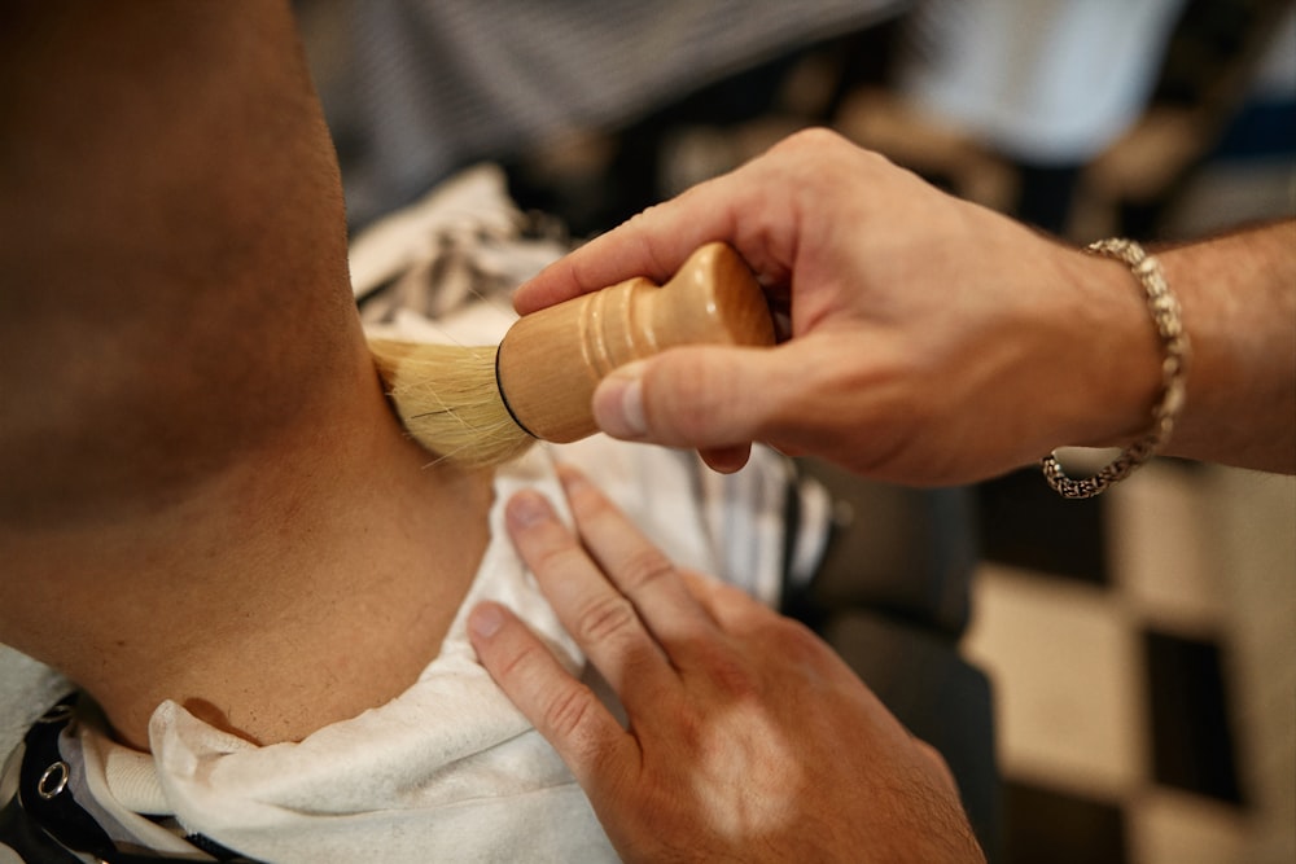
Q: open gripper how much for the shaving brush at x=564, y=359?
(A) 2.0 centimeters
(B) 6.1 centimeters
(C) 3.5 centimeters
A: C
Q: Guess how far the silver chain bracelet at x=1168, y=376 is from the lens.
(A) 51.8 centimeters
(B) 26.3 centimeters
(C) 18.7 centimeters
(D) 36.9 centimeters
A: B
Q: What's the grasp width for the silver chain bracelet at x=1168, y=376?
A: 0.6 centimeters
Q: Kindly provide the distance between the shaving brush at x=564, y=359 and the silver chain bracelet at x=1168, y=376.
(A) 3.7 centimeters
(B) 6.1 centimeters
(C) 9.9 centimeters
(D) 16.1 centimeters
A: D
